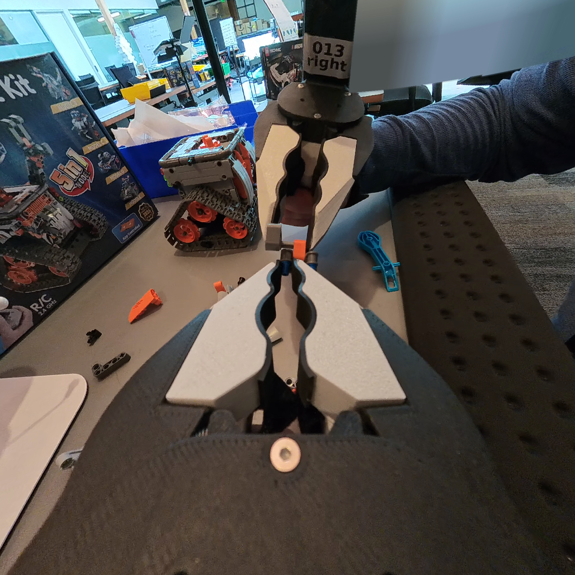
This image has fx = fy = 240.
> Identify whichever of the dark dimpled mat @ (466, 311) and the dark printed box @ (46, 202) lies farther from the camera.
the dark printed box
> Tell me which of the blue bin @ (146, 161) and the orange wedge @ (144, 305) is more distant from the lens.
the blue bin
> How far into the scene is the bench @ (186, 280), counting from the camera (centimeters)?
31.5 centimeters
> How far off is the black holed beam @ (110, 361) from whoever took this picture (centimeters)?
23.8 centimeters
> Let me know the depth of the point at (31, 204). Report lengths in centimeters.
28.6 centimeters
